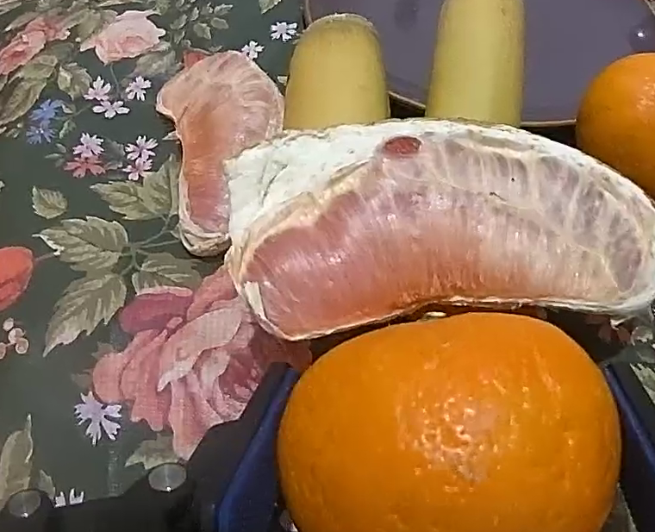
Would the spot at pixel (80,407) be farther from the viewpoint than the spot at pixel (346,391)? True or false?
True
Would the spot at pixel (178,291) be farther from the viewpoint than the spot at pixel (517,418)? True or false?
True
Would the spot at pixel (386,50) be farther from the viewpoint than the spot at pixel (208,482)? True or false?
True
